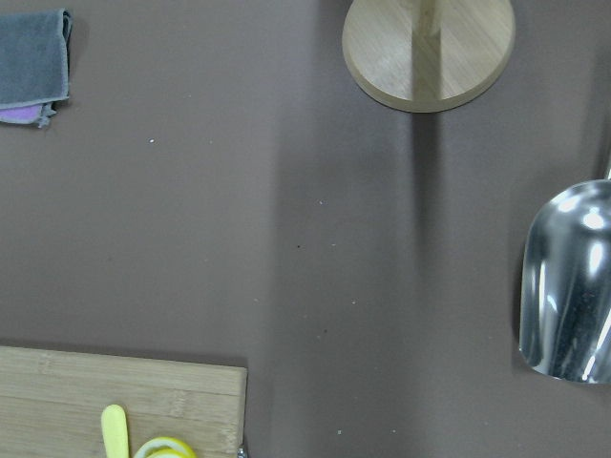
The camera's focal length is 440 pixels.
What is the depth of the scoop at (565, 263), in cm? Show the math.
Actual size ≈ 13.7 cm
Opposite edges: (565, 190), (565, 379)
Size in pixels = 379 − 190 = 189 px
Depth = focal length × actual size / size in pixels = 440 × 13.7 / 189 = 31.9 cm
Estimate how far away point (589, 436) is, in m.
0.32
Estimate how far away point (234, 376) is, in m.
0.36
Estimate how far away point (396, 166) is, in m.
0.39
